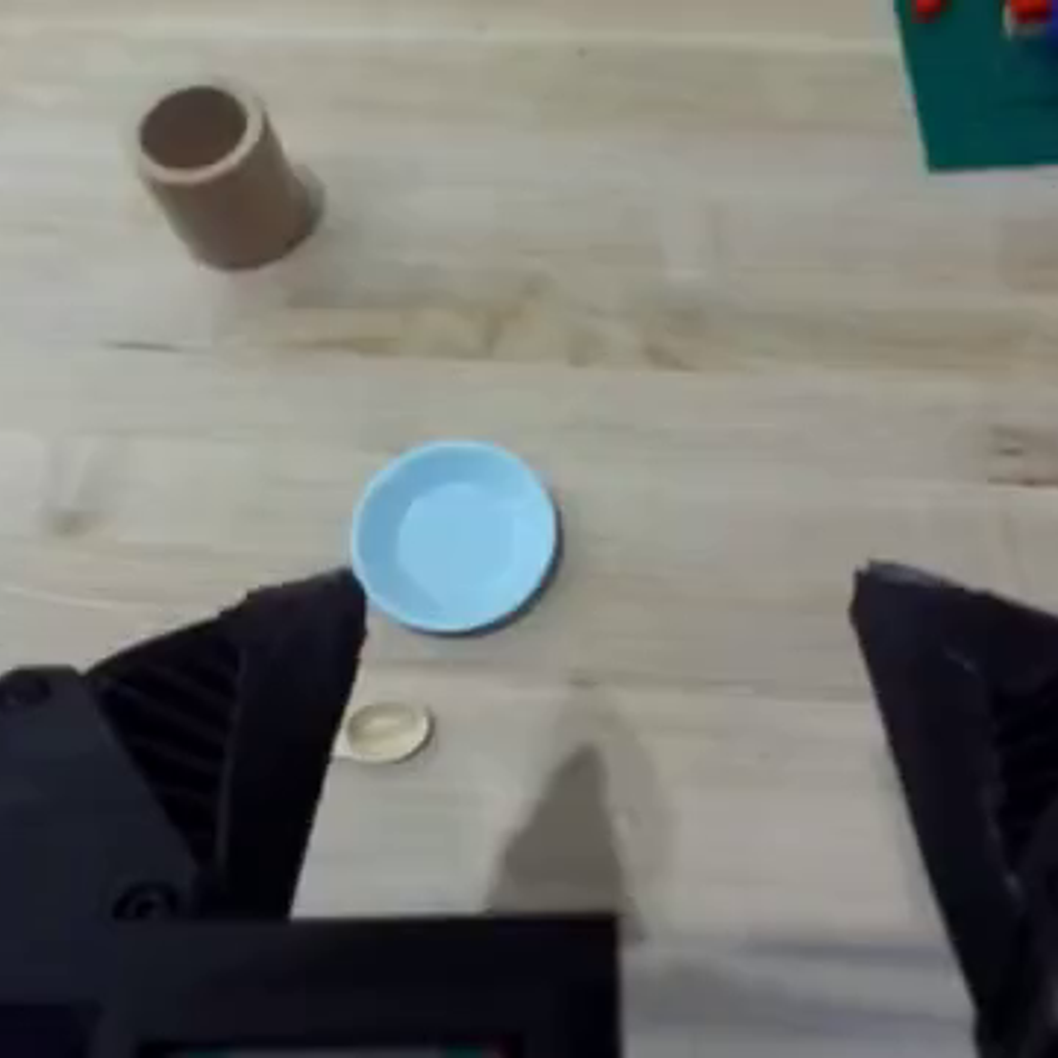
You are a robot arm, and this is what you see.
**gripper aperture needed for the light blue plate?
[A] 2.8 cm [B] 7.8 cm [C] 4.7 cm [D] 1.7 cm**
[B] 7.8 cm

**What's the depth of the light blue plate in this frame?
[A] 90.3 cm [B] 41.9 cm**
[B] 41.9 cm

